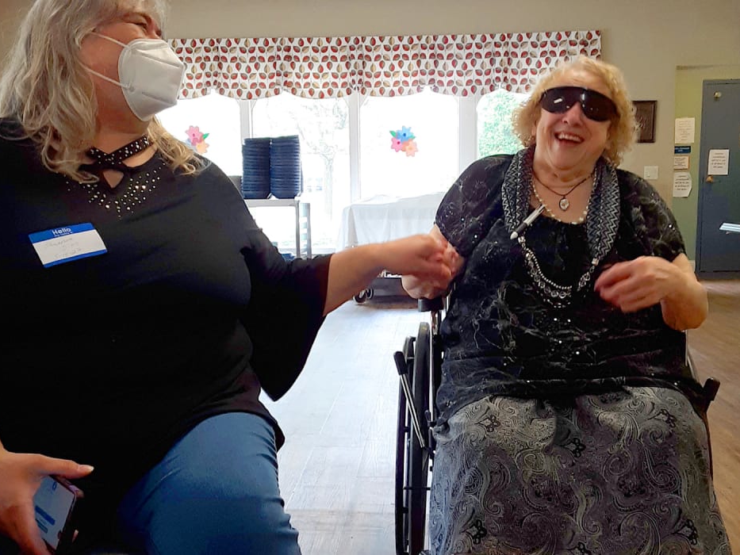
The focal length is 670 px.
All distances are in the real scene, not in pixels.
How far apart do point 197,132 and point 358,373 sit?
3.90 metres

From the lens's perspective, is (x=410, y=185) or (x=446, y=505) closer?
(x=446, y=505)

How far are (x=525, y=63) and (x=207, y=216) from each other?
211 inches

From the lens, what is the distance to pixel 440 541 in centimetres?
121

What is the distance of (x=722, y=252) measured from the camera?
656 centimetres

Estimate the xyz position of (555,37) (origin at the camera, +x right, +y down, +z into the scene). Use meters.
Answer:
(1.62, -2.09, 5.86)

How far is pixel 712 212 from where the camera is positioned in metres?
6.52

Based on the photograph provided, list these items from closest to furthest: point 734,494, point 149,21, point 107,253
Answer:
point 107,253 → point 149,21 → point 734,494

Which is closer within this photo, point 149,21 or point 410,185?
point 149,21

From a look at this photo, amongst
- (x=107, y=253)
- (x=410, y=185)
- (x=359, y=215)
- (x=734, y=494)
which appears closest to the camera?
(x=107, y=253)

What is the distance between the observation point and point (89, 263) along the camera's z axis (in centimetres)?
97

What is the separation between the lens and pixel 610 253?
1.46 meters

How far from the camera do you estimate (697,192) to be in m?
6.54

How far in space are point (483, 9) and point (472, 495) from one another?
5.58 m

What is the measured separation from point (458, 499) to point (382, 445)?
1276mm

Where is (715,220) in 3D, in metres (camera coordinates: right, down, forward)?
(3.33, -0.56, 6.51)

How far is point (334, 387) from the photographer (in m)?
3.15

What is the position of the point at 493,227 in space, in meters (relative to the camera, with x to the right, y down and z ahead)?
(0.28, -0.11, 1.54)

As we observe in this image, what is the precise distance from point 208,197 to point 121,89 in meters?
0.24

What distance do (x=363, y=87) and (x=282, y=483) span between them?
4.62m

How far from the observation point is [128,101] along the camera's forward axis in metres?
1.16

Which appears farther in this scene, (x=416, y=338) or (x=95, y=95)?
(x=416, y=338)

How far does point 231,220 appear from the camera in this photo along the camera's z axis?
1.16m
